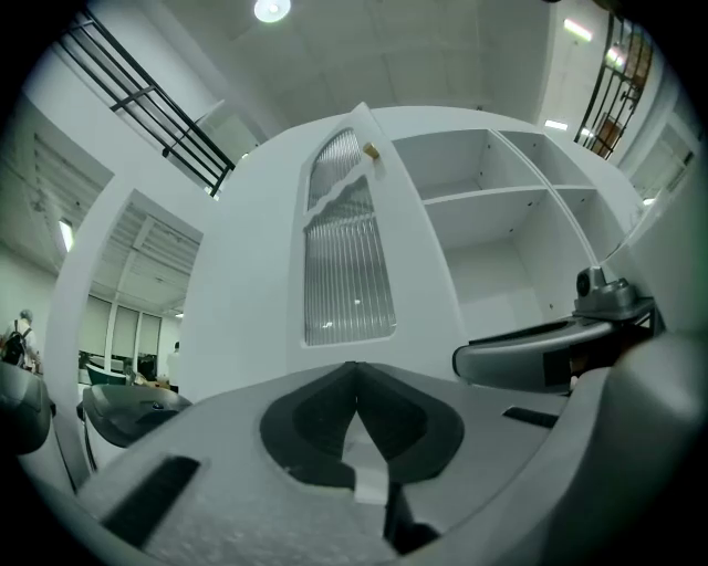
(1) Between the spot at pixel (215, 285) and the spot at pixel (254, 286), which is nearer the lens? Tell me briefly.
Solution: Going with the spot at pixel (254, 286).
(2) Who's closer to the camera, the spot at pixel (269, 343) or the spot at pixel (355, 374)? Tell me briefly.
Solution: Closer: the spot at pixel (355, 374)
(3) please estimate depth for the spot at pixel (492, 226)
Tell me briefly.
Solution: The spot at pixel (492, 226) sits about 15.7 in away.
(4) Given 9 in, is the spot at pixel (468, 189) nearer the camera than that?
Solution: no
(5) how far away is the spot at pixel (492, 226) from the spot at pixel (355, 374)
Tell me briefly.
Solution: About 21.8 in, straight-line.
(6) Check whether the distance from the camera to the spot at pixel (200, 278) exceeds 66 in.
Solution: no
